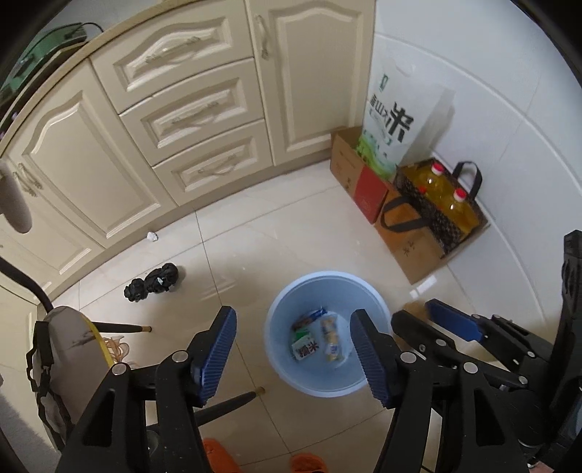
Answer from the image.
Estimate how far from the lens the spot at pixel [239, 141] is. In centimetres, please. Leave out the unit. 64.5
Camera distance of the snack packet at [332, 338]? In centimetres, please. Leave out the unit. 64.9
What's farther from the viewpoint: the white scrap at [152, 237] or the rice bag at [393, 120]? white scrap
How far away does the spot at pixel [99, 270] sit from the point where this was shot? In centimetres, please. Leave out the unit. 87.2
